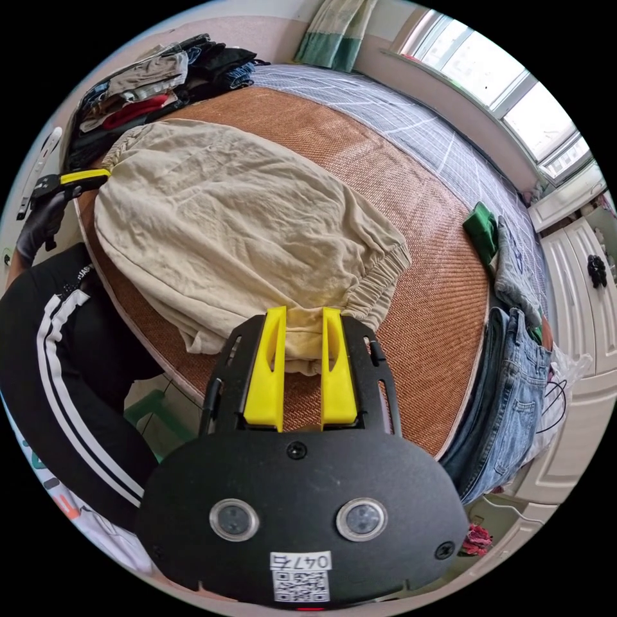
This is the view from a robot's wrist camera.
Q1. Which is farther out, the spot at [449, 398] or the spot at [459, 240]?
A1. The spot at [459, 240].

Q2. The spot at [395, 214] further away than the spot at [284, 298]?
A2. Yep.

Q3. Under 2.9 inches from the camera, the spot at [166, 227]?
A3. Nope.

